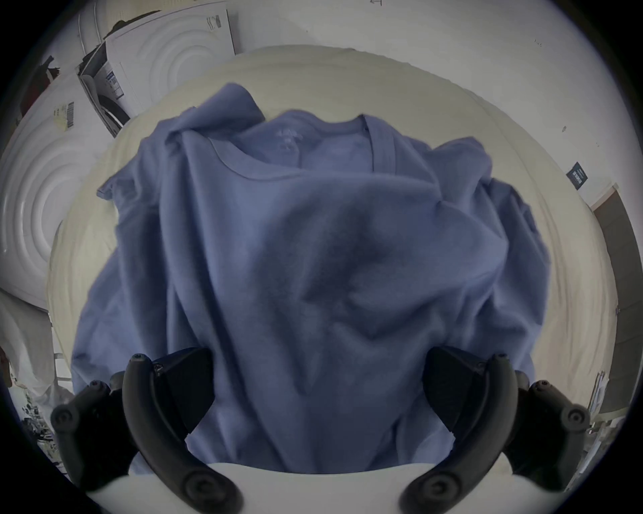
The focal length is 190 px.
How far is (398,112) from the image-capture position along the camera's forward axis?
188 millimetres

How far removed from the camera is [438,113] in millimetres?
196
